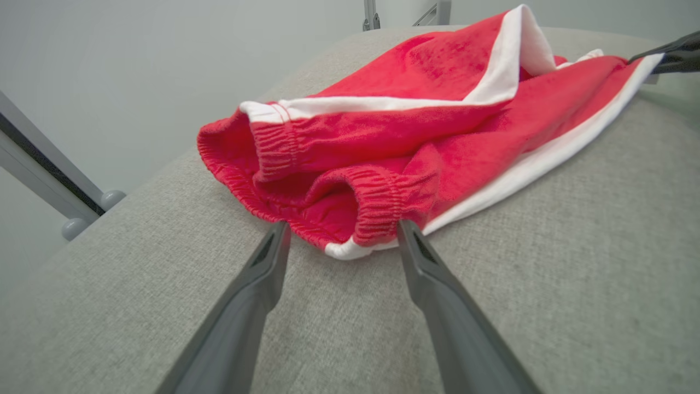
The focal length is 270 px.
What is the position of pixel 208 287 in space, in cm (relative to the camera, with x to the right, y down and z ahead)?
(-7.0, 4.0, 13.3)

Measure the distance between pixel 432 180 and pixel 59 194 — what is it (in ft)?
1.847

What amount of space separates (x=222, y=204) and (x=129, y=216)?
0.081 m

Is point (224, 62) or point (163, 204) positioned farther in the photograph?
point (224, 62)

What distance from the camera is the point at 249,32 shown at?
60.0cm

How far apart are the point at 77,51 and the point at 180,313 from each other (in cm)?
48.4

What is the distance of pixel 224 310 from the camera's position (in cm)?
6.6

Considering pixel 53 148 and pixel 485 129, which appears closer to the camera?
pixel 485 129

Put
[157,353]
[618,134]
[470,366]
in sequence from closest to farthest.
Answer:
[470,366] < [157,353] < [618,134]

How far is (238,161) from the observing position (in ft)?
0.547

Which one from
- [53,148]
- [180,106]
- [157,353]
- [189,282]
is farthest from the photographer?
[180,106]

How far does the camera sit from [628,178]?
14.9 cm

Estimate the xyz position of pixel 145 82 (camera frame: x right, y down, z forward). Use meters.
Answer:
(-0.355, -0.217, 0.455)

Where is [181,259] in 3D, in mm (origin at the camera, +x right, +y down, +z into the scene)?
(-95, 29, 150)

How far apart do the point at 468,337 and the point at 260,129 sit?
108 mm

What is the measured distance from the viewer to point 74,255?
0.176 meters

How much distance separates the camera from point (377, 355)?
10.0cm

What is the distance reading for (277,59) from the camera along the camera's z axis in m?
0.690

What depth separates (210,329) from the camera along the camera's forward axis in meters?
0.061

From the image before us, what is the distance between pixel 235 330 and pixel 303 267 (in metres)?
0.069

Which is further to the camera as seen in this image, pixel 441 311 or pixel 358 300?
pixel 358 300

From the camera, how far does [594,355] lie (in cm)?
9.2

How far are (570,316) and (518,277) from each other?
2.2cm
